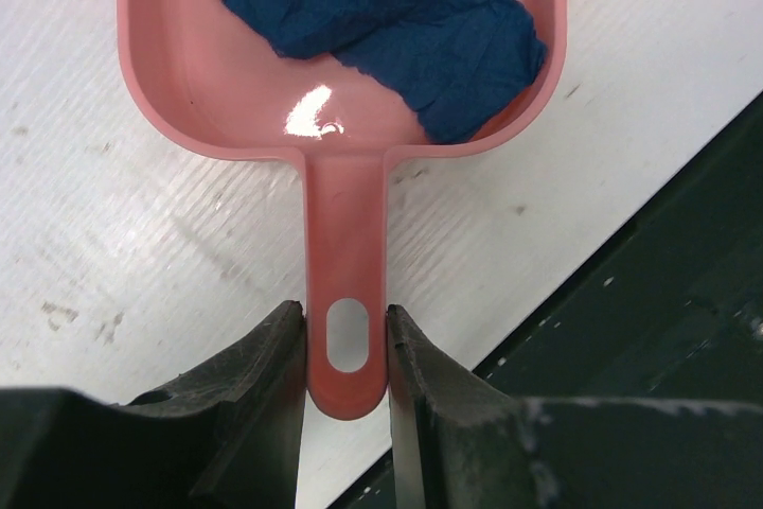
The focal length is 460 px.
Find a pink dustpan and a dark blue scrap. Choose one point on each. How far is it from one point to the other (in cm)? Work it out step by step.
Pink dustpan: at (240, 103), depth ≈ 16.0 cm
Dark blue scrap: at (455, 52), depth ≈ 15.0 cm
Offset across the image ≈ 7.4 cm
Depth offset = 16.0 - 15.0 = 1.0 cm
Total distance = √(offset across the image² + depth offset²) = √(7.4² + 1.0²) = 7.5 cm
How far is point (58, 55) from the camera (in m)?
0.168
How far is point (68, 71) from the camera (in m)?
0.170
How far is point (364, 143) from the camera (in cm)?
16.2
